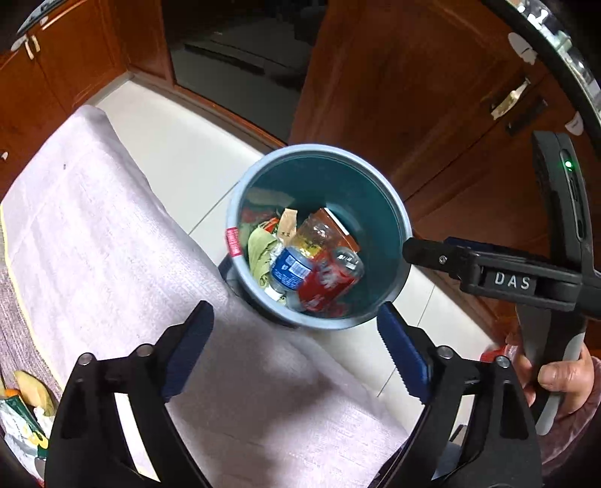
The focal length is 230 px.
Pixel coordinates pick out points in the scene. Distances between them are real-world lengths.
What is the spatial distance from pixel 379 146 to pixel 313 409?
0.523 metres

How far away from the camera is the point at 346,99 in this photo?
423mm

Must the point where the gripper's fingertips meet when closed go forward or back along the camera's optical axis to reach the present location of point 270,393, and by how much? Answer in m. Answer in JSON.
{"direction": "forward", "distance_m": 0.022}

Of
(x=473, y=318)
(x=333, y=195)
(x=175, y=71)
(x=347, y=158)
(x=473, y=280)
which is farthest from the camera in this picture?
(x=473, y=318)

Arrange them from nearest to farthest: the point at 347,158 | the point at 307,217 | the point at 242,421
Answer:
the point at 242,421
the point at 347,158
the point at 307,217

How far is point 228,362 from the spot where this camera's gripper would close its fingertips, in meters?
0.078

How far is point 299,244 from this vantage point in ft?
1.334

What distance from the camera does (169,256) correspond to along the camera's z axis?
0.555 ft

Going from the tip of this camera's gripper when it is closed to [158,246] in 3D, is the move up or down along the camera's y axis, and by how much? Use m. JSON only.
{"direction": "up", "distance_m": 0.033}

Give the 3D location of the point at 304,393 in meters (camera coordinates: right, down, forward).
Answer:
(0.009, 0.119, 0.156)

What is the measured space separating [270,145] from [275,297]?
0.543 metres

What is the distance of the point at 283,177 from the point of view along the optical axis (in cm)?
32.6

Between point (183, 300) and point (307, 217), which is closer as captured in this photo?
point (183, 300)

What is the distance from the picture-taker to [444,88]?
26.7 cm

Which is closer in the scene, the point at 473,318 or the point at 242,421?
the point at 242,421

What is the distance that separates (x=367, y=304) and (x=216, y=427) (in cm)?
21.8

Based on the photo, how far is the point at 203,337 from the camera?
9.6cm

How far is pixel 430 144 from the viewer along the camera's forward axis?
383 millimetres

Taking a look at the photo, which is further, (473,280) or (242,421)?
(242,421)

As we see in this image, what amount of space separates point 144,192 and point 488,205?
628 millimetres

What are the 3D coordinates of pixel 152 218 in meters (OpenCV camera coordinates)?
(-0.126, -0.023, 0.178)

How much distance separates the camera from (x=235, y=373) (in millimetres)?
153

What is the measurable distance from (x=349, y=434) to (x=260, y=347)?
0.118 meters

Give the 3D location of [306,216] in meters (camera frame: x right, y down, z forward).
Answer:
(0.025, -0.053, 0.437)

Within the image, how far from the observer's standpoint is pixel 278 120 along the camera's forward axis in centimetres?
60.6

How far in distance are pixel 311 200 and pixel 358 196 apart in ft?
0.303

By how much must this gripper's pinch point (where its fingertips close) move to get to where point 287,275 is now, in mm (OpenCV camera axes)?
(-8, 14, 222)
